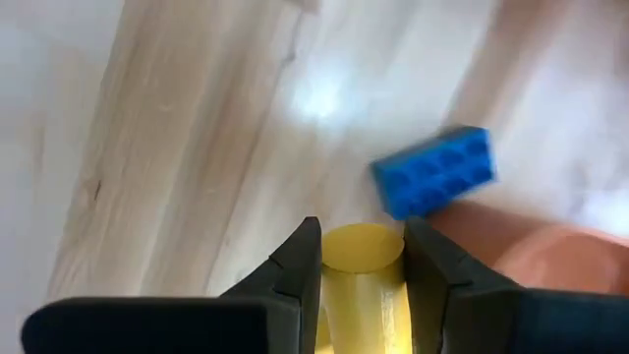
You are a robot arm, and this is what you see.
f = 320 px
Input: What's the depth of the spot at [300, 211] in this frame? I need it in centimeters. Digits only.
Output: 18.5
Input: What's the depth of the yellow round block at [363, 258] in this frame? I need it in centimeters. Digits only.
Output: 9.0
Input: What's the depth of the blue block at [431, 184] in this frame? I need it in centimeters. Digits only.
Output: 17.4
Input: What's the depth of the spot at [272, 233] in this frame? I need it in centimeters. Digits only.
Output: 18.5
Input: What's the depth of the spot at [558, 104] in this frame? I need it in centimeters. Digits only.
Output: 20.2
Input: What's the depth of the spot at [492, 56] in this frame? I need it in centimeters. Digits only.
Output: 18.5
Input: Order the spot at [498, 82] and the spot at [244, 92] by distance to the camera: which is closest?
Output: spot at [244, 92]
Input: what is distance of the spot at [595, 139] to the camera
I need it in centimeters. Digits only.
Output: 21.4
